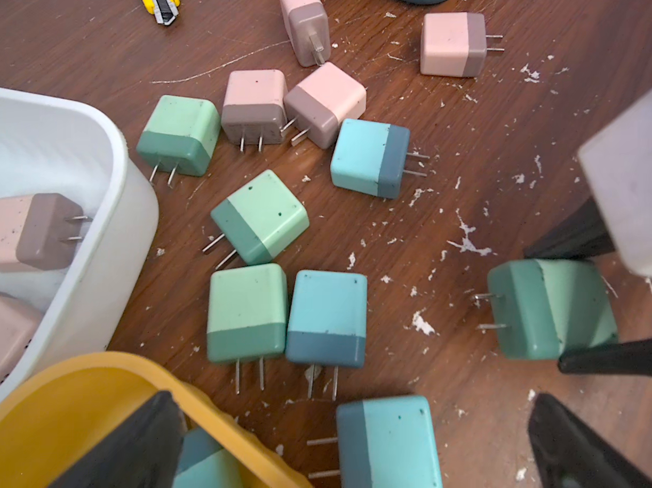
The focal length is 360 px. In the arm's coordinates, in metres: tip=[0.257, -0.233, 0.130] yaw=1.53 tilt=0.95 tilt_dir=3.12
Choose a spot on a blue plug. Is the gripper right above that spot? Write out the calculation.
Blue plug: pixel (387, 441)
Where the gripper would land: (353, 399)
Error right in the image ≈ 0.015 m
Error up in the image ≈ -0.015 m
Image right, in the arm's axes = (cos(yaw), sin(yaw)) = (cos(1.53), sin(1.53)) = (0.041, 0.999)
Image up, in the arm's axes = (-sin(yaw), cos(yaw)) = (-0.999, 0.041)
Move = error right × image right + error up × image up = 0.015 × (0.041, 0.999) + (-0.015) × (-0.999, 0.041) = (0.016, 0.014) m
New position = tip + move = (0.257, -0.233) + (0.016, 0.014) = (0.273, -0.219) m
Length of the move = √(0.016² + 0.014²) = 0.021 m
Lined up (within 0.02 m)? 0.021 ≥ 0.02, so no
